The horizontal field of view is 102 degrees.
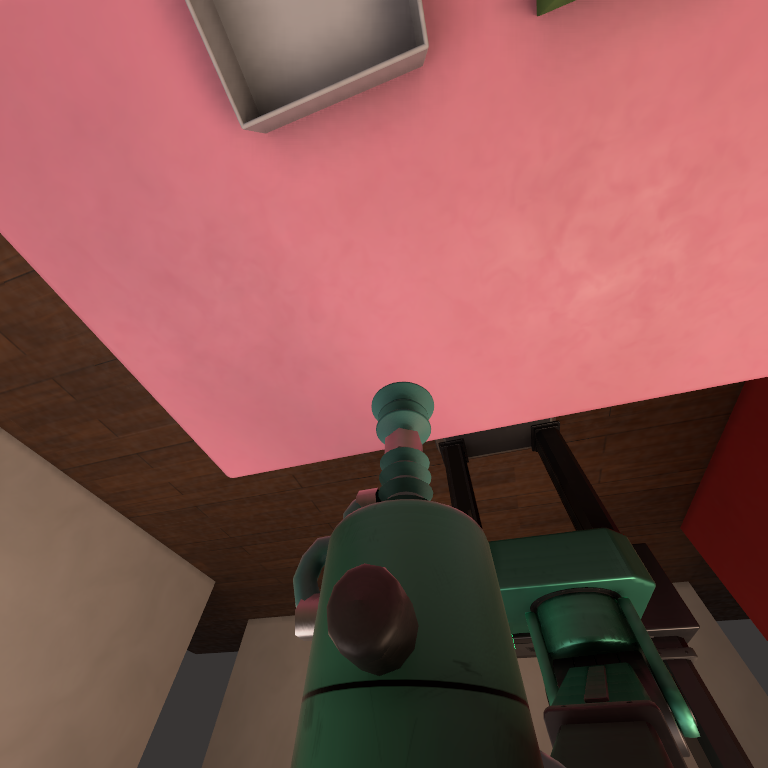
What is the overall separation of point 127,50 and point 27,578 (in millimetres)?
2446

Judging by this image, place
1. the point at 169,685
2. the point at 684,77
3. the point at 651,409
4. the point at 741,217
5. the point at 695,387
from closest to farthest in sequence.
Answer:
the point at 684,77 < the point at 741,217 < the point at 695,387 < the point at 651,409 < the point at 169,685

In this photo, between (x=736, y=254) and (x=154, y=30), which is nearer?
(x=154, y=30)

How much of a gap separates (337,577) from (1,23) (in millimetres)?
446

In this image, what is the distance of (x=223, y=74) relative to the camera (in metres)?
0.21

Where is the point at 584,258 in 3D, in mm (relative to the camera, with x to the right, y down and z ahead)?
(204, -128, 317)

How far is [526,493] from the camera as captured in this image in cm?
181.5

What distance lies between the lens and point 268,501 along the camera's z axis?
1.94 metres

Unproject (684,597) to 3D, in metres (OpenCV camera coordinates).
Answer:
(2.259, 1.605, 2.343)

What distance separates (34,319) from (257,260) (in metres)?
1.56

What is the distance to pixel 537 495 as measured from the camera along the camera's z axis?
1824mm

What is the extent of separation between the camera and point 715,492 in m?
1.62

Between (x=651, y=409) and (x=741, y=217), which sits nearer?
(x=741, y=217)

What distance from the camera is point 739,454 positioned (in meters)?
1.43

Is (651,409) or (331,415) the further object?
(651,409)

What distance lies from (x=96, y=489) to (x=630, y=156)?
270.7 cm

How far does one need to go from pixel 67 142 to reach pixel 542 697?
3.34 meters

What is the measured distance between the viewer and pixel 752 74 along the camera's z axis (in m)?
0.24

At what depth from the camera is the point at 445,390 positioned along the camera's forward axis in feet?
1.38

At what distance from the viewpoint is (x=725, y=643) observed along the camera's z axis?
2107 millimetres

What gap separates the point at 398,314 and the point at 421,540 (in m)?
0.32

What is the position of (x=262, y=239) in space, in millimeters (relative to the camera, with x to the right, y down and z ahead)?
(-123, -146, 315)

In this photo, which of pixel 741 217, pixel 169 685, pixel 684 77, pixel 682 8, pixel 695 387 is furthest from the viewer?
pixel 169 685
